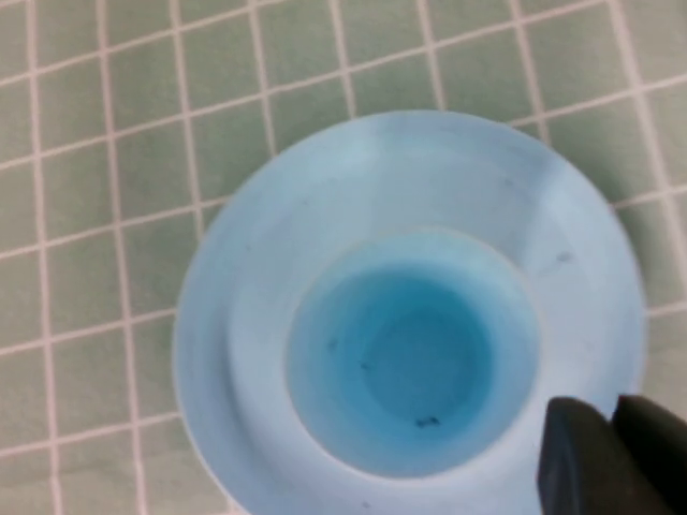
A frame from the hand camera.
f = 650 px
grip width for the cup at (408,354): 11.3 cm.
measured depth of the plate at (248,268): 30.4 cm.
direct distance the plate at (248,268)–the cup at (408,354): 8.4 cm.
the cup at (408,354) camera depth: 29.0 cm.
